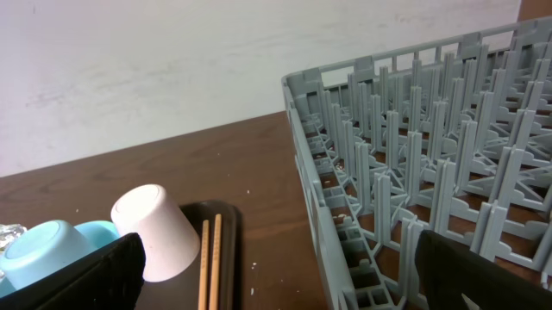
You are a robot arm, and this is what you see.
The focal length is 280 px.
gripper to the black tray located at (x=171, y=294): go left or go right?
Left, no doubt.
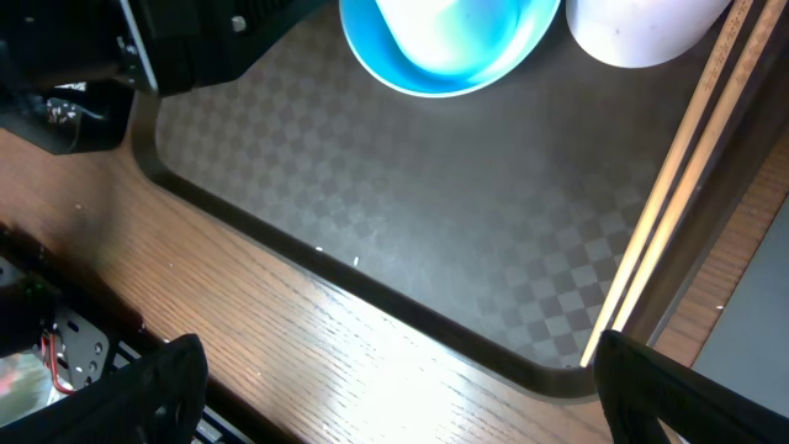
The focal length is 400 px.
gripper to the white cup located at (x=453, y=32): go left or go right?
Right, no doubt.
